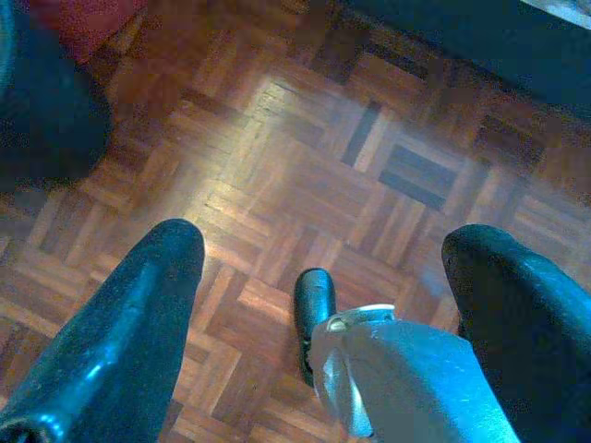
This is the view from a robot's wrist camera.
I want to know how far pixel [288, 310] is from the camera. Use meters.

~0.650 m

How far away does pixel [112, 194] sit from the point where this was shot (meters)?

~0.653 m

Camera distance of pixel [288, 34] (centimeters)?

~67.4 cm

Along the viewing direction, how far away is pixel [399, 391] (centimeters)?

~18.7 cm

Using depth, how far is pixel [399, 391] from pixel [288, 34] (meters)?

~0.649 m

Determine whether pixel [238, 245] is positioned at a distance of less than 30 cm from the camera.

No

